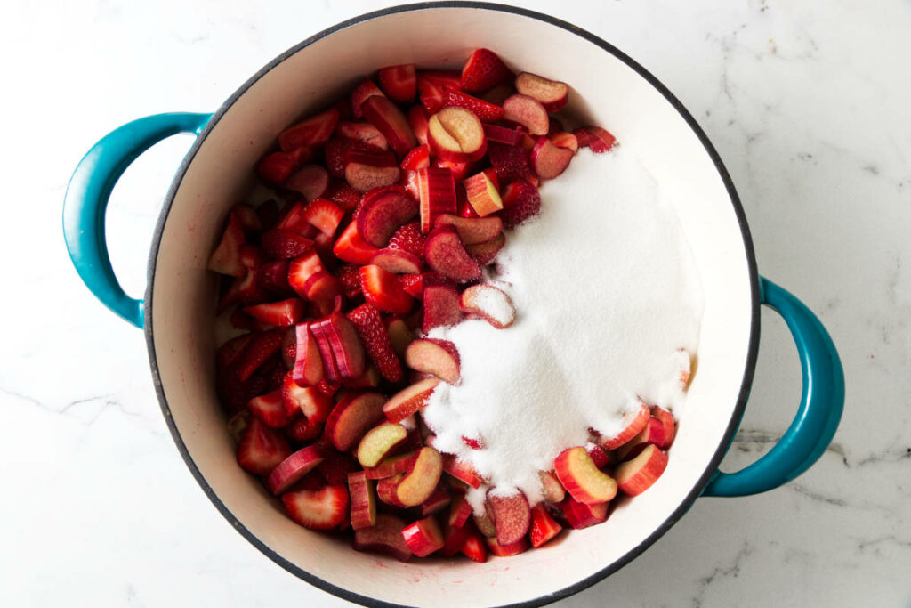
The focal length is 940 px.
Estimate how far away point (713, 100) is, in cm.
48.6
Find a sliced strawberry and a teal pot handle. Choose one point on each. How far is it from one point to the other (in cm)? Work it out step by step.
Sliced strawberry: pixel (376, 341), depth: about 43.3 cm
Teal pot handle: pixel (98, 196), depth: about 39.3 cm
Gap across the image: about 12.9 cm
Depth gap = 43.3 - 39.3 = 4.0 cm
Distance = sqrt(gap across the image^2 + depth gap^2) = sqrt(12.9^2 + 4.0^2) = 13.5 cm
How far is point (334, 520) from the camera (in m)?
0.436
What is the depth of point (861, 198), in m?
0.486
